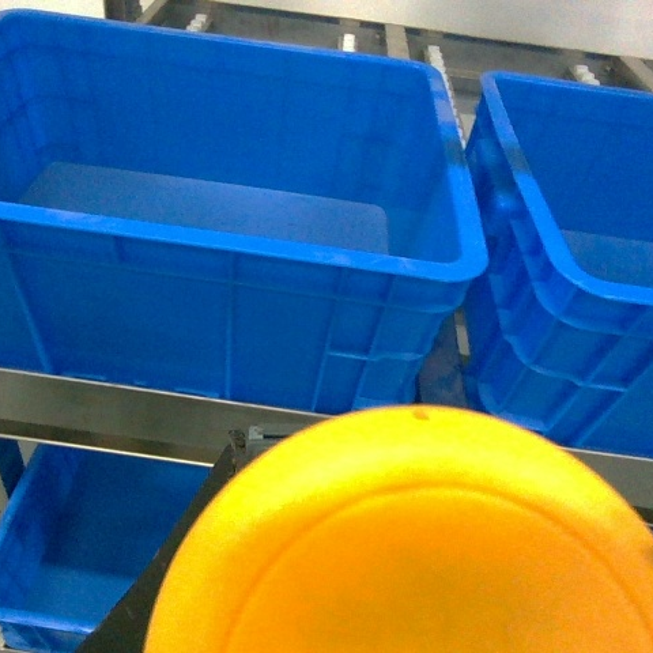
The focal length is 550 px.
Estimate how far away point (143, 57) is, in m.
0.528
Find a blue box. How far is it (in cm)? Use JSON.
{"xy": [102, 200], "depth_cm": 57.6}
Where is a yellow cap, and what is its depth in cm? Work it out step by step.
Location: (411, 529)
Endpoints: (192, 529), (648, 529)
Size in the image = 648 − 192 = 456 px
Actual size ≈ 6.3 cm
Distance from the camera = focal length × actual size ÷ size in the image = 550 × 6.3 ÷ 456 = 7.6 cm
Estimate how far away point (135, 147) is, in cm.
59.5
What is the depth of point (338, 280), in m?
0.304
